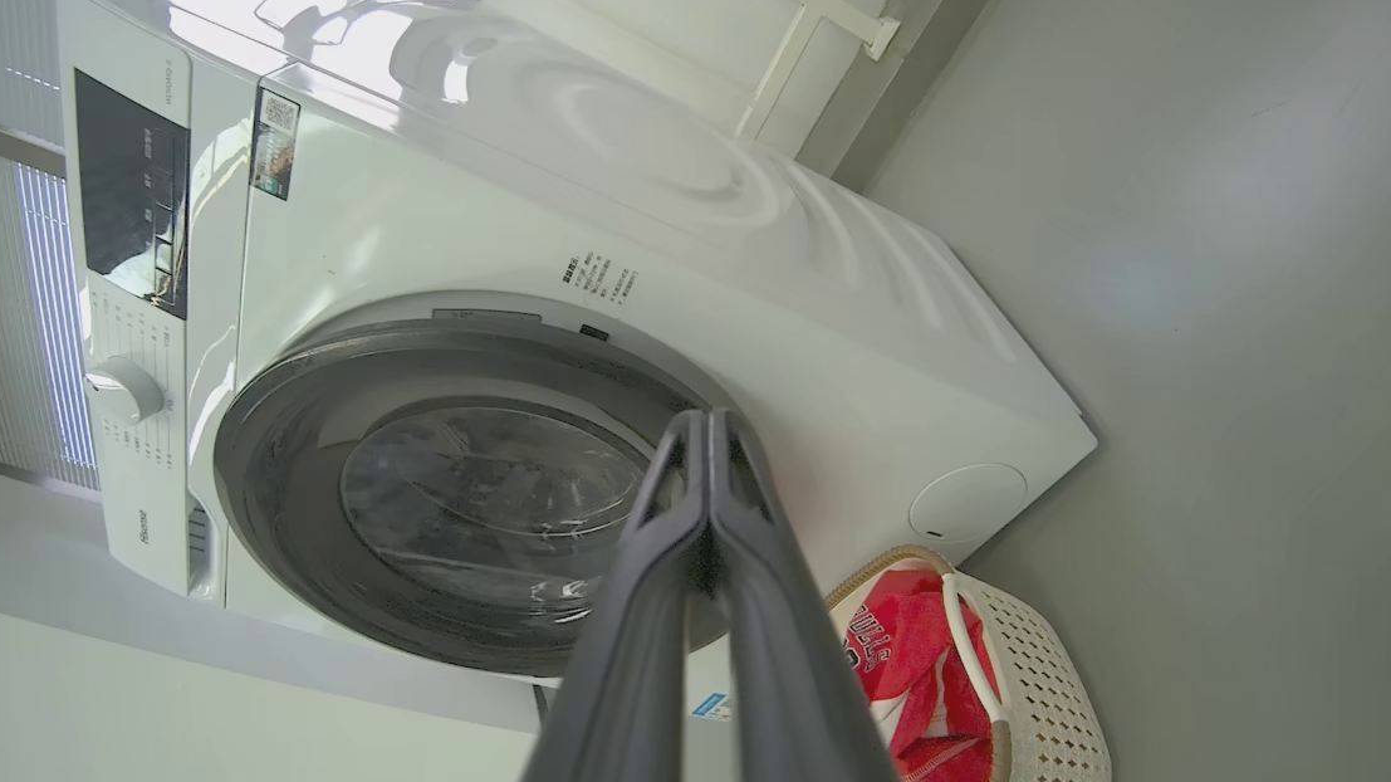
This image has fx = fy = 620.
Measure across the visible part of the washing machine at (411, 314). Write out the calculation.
Real size: about 99.7 cm
Opposite edges: (84, 346), (958, 263)
Size in pixels = sqrt((958 - 84)^2 + (346 - 263)^2) = 878 px
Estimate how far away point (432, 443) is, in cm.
55.8
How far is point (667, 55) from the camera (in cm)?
135.7
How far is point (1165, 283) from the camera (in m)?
0.601
